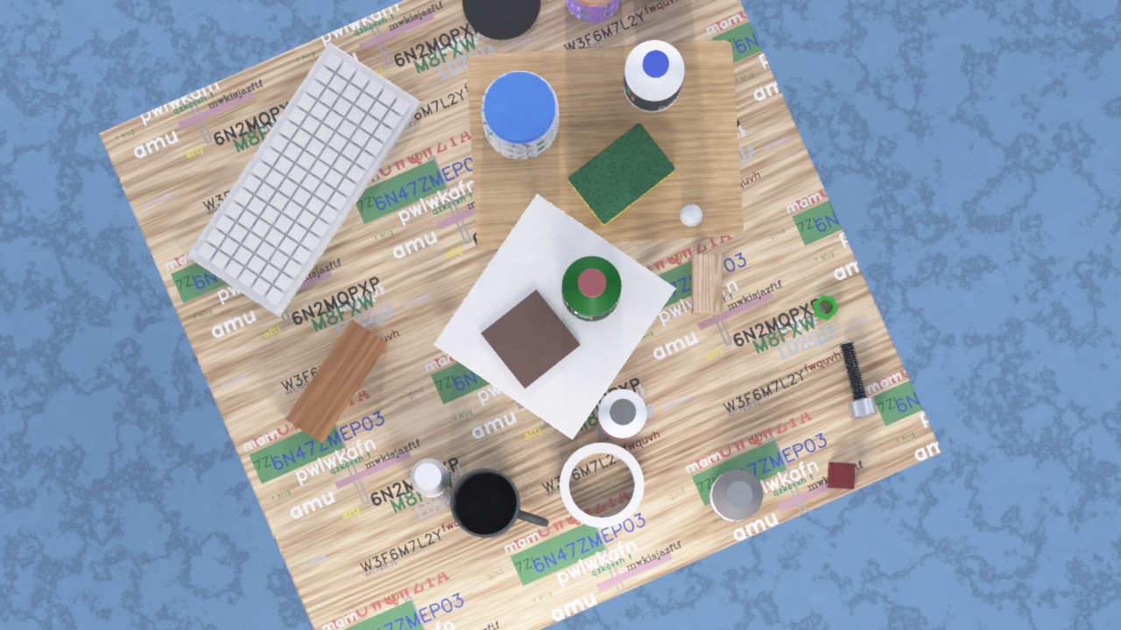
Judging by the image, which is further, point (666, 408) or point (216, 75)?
point (216, 75)

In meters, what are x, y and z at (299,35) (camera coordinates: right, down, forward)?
(-0.352, -0.378, 4.640)

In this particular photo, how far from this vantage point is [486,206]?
4018mm

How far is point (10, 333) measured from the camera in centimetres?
461.1

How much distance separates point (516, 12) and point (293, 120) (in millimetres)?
290

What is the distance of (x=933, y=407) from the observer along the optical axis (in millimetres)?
4602

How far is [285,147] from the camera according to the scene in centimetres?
400.9

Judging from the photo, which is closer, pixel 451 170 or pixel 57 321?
pixel 451 170

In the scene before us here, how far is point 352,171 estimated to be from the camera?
13.138 ft

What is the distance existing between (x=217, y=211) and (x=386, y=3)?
725 mm

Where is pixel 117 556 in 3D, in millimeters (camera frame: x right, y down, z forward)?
(-591, 323, 4589)

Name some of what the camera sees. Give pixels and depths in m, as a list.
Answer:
- mug (488, 504): 3.989 m

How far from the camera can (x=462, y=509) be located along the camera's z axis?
3.988 meters

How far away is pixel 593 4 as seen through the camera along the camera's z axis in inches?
154.10

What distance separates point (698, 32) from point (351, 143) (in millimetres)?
427

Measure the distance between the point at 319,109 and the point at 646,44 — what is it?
39.9 cm

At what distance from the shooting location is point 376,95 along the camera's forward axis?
157.91 inches
